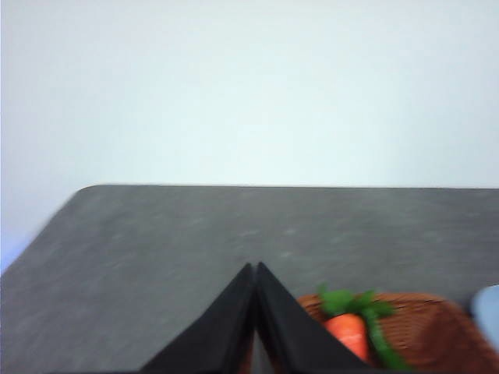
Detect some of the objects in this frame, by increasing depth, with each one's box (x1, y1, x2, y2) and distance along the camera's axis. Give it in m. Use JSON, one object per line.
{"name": "orange carrot", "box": [324, 313, 368, 361], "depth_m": 0.370}
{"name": "green chili pepper", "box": [361, 307, 411, 370], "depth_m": 0.375}
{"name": "brown basket", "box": [298, 293, 499, 374], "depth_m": 0.418}

